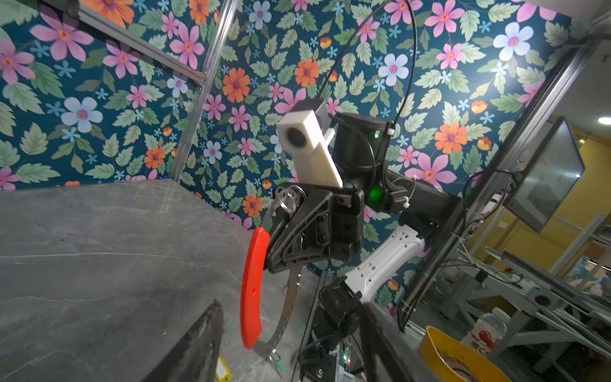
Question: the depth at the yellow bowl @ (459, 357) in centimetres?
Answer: 63.7 cm

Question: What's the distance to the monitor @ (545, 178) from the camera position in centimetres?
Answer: 52.3 cm

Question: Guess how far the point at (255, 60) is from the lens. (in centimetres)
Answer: 79.4 cm

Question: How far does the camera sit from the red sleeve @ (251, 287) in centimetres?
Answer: 14.7 cm

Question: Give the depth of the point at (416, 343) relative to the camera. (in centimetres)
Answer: 65.9 cm

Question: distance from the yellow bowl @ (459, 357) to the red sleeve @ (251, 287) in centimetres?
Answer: 82.3 cm

